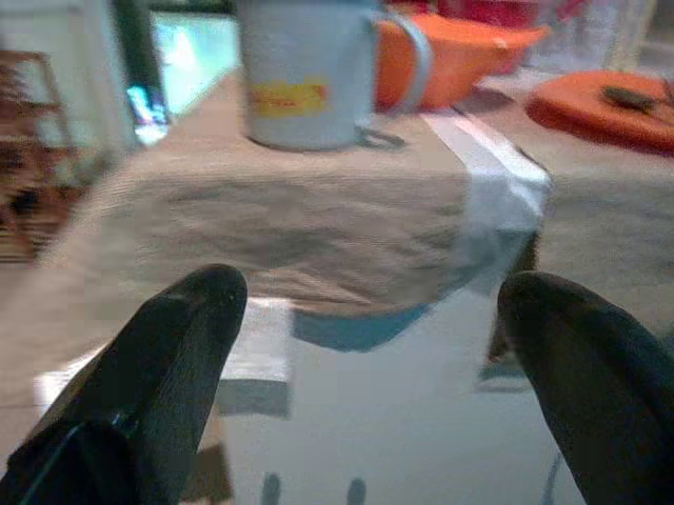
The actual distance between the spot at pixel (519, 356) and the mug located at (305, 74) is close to 179 millimetres.
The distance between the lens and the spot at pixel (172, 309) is 74 millimetres.
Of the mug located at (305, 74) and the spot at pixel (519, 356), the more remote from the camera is the mug located at (305, 74).
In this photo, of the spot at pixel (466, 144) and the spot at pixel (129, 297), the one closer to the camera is the spot at pixel (129, 297).
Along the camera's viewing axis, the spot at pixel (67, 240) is 211 millimetres out.
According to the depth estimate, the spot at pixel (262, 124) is 243 millimetres from the camera.
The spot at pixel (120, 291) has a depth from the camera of 231 millimetres.
